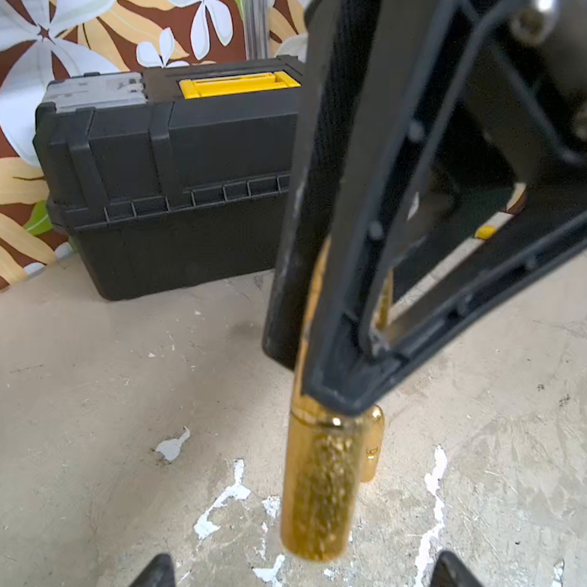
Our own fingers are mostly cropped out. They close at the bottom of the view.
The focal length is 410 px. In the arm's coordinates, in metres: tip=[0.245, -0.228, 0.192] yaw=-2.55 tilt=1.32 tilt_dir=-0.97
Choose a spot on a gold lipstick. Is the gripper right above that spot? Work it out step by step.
Gold lipstick: at (319, 491)
Going straight down, the gripper lands at: (309, 575)
Error right in the image ≈ 0.003 m
Error up in the image ≈ 0.010 m
Image right, in the arm's axes = (cos(yaw), sin(yaw)) = (cos(-2.55), sin(-2.55)) = (-0.830, -0.558)
Image up, in the arm's axes = (-sin(yaw), cos(yaw)) = (0.558, -0.830)
Move = error right × image right + error up × image up = 0.003 × (-0.830, -0.558) + 0.010 × (0.558, -0.830) = (0.003, -0.010) m
Goal = tip + move = (0.245, -0.228) + (0.003, -0.010) = (0.248, -0.238) m
Distance to move = √(0.003² + (-0.010)²) = 0.010 m
Lined up (within 0.02 m)? 0.010 < 0.02, so yes
